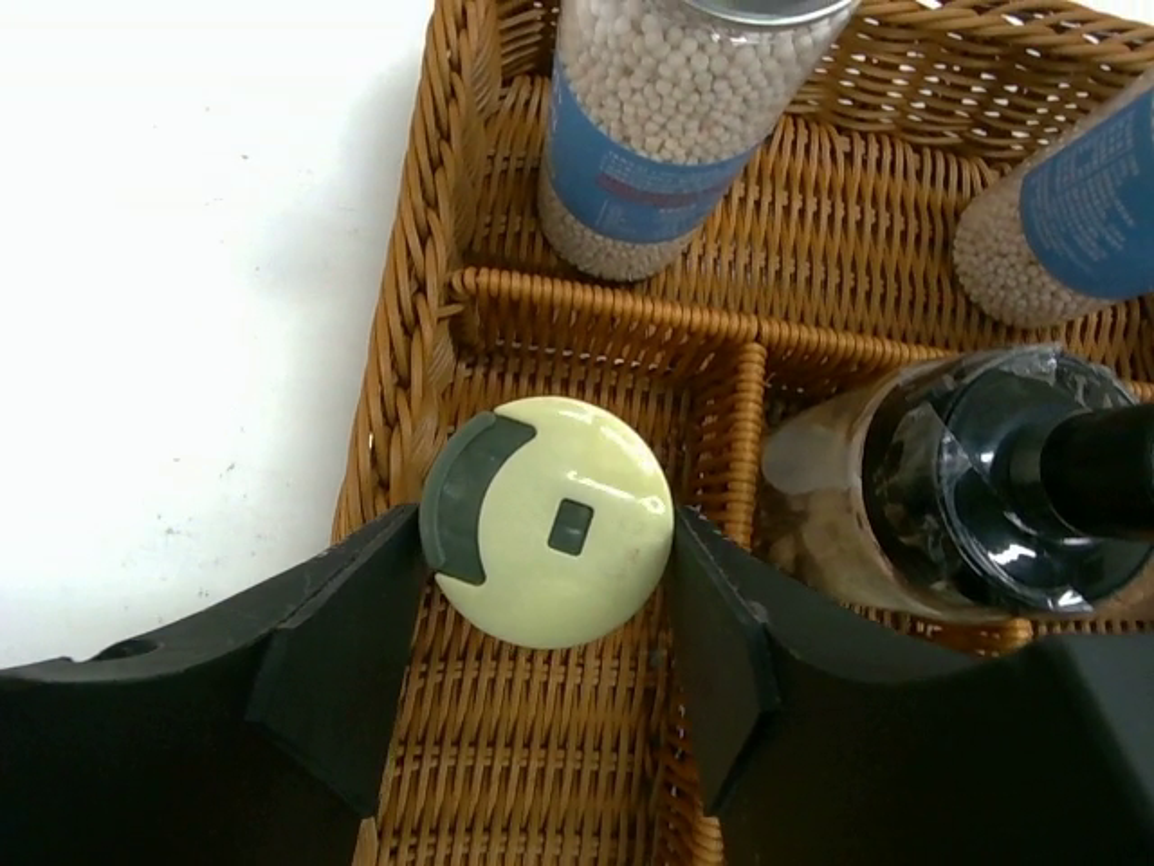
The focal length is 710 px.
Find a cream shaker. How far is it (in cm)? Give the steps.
Pixel: (556, 497)
Edge pixels: (430, 476), (664, 569)
Span in the image = sqrt((664 - 430)^2 + (569 - 476)^2) = 252 px
Physical span ≈ 4.6 cm
Distance from the camera = focal length * physical span / span in the image = 710 * 4.6 / 252 = 13.0 cm
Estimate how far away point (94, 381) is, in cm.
23.8
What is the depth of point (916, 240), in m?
0.273
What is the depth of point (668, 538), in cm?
13.0
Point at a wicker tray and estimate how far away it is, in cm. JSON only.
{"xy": [430, 235], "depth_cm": 19.6}
